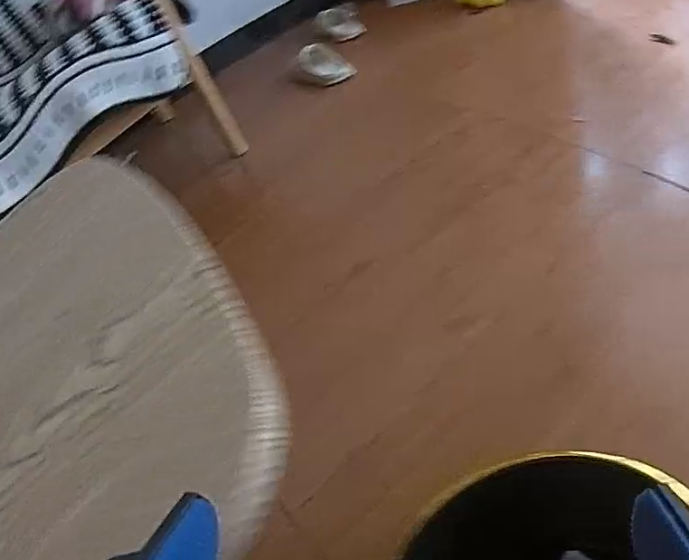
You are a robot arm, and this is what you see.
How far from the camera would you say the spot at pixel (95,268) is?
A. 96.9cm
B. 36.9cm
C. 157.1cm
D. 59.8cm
B
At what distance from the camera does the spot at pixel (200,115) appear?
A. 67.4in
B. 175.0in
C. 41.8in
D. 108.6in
A
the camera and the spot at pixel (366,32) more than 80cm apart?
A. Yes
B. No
A
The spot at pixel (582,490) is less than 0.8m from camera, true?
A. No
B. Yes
B
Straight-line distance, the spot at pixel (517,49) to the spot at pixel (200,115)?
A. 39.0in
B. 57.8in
A
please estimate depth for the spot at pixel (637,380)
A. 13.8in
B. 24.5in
B
